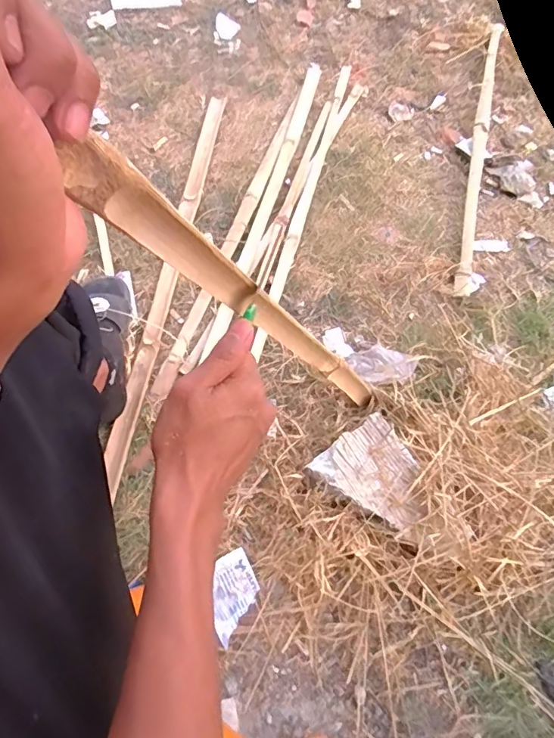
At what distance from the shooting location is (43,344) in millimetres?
307

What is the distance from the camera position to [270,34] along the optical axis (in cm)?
114.0

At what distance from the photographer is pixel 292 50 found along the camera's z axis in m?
1.116

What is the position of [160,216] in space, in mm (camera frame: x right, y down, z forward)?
(-58, -76, 237)

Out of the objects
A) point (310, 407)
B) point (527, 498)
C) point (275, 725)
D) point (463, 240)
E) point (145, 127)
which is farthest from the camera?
point (145, 127)

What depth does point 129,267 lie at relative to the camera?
0.853 metres

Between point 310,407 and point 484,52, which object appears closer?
point 310,407

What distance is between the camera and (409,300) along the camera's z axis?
0.846m

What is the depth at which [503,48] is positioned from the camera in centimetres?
111.7

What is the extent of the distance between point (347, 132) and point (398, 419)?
0.659m

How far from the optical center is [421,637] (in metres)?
0.615

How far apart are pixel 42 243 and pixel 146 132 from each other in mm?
982

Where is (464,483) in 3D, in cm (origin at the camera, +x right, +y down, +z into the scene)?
(24.9, 15.2, 63.3)

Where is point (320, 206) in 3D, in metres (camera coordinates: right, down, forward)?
(0.083, -0.311, 0.914)

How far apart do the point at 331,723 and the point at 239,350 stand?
0.512m

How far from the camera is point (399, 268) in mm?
871

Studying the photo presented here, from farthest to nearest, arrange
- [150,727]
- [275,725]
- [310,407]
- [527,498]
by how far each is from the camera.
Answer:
[310,407], [527,498], [275,725], [150,727]

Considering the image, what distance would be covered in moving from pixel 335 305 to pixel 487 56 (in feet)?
2.472

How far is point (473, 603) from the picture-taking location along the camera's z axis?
2.042ft

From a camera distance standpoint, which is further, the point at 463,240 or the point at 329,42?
the point at 329,42

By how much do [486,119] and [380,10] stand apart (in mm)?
448

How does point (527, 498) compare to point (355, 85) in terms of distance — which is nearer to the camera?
point (527, 498)

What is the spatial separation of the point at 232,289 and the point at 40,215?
0.170 metres
